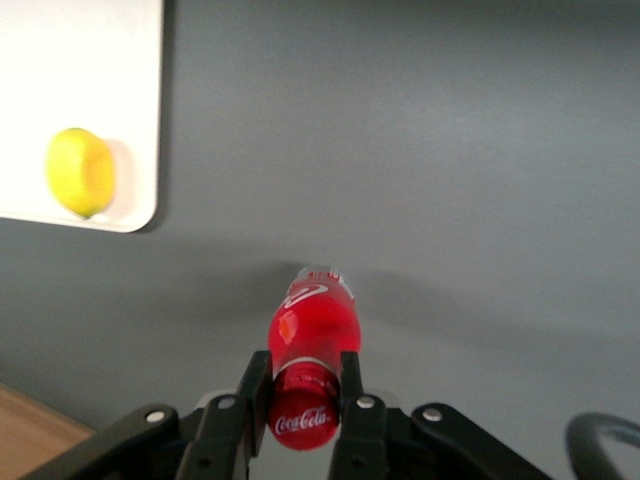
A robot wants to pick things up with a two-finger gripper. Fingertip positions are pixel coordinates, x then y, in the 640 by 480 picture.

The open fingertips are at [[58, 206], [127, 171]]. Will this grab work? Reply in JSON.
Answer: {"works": true}

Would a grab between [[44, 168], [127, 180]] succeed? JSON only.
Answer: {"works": true}

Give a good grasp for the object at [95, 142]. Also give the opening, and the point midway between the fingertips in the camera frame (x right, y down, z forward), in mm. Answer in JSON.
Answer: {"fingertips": [[42, 170], [130, 183]], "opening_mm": 88, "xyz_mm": [-229, -61, 367]}

